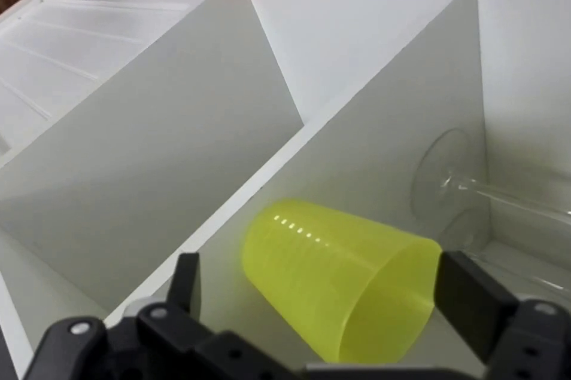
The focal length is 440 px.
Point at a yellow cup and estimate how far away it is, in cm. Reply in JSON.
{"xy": [342, 270], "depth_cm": 19.5}
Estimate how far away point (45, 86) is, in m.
0.564
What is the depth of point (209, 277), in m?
0.246
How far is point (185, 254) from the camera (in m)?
0.152
